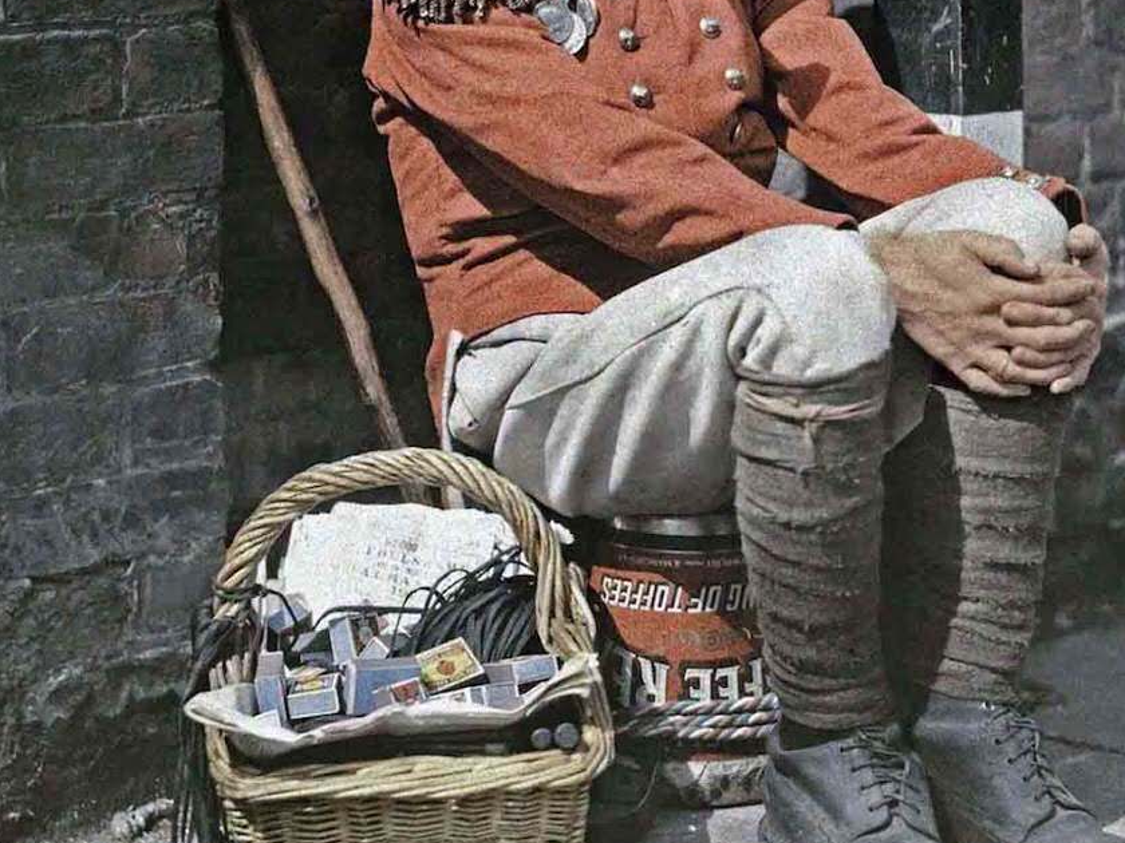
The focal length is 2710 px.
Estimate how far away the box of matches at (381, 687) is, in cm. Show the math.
Edges: (343, 689), (420, 689)
Physical span ≈ 10.5 cm
Span in the image = 420 - 343 = 77 px
Depth = focal length · physical span / span in the image = 2710 · 10.5 / 77 = 369.5 cm
